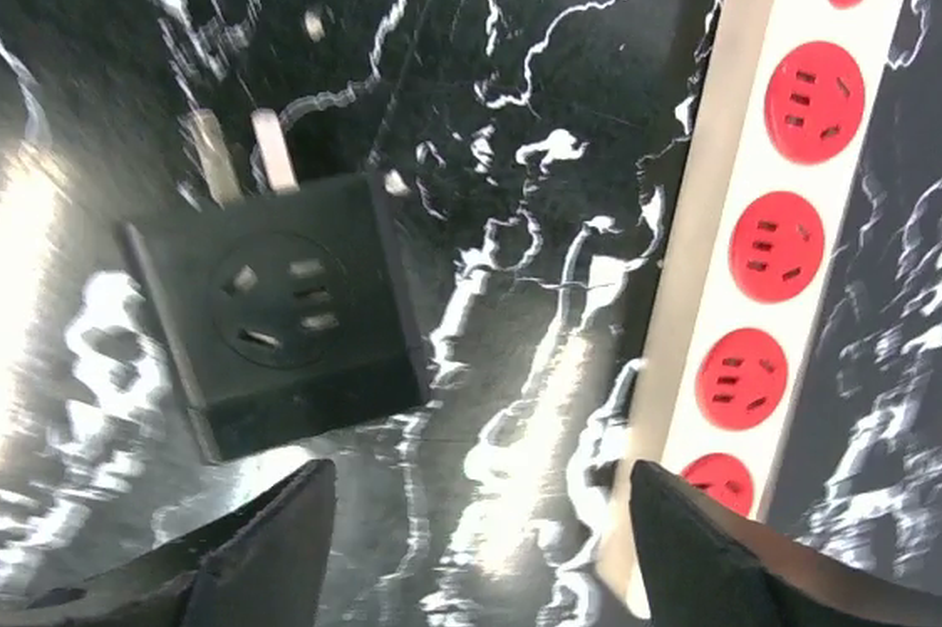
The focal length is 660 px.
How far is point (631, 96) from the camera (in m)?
0.217
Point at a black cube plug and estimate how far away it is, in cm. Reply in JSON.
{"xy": [277, 300], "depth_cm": 14.6}
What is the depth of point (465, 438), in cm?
23.4
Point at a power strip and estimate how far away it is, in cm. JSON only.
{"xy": [800, 54], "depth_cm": 19.7}
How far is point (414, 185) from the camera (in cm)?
20.6
